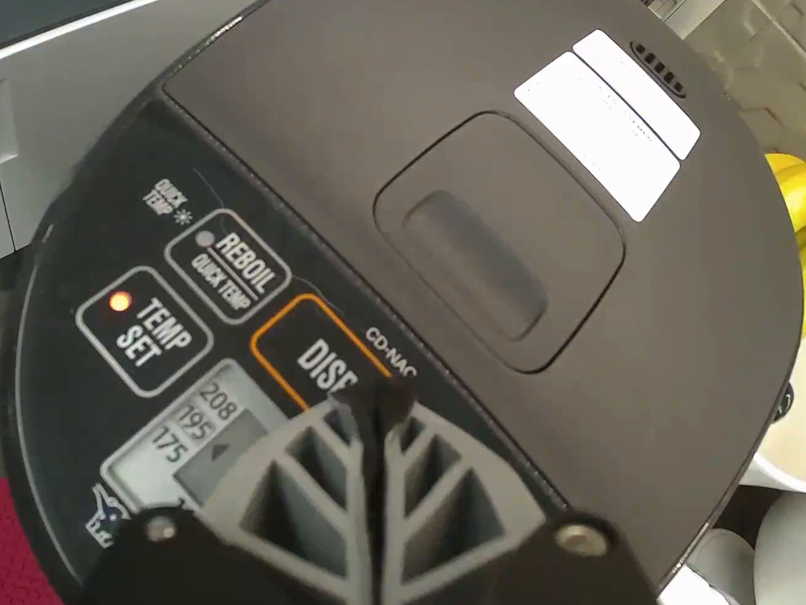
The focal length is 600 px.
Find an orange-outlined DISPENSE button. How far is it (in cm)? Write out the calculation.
Position in the image: (305, 346)
Edges: (284, 389), (348, 329)
Span in the image = √((348 − 284)² + (389 − 329)²) = 88 px
True span ≈ 1.8 cm
Distance = focal length × true span / span in the image = 600 × 1.8 / 88 = 12.3 cm
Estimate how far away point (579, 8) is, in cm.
21.5
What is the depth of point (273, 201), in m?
0.133
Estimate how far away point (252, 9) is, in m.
0.161
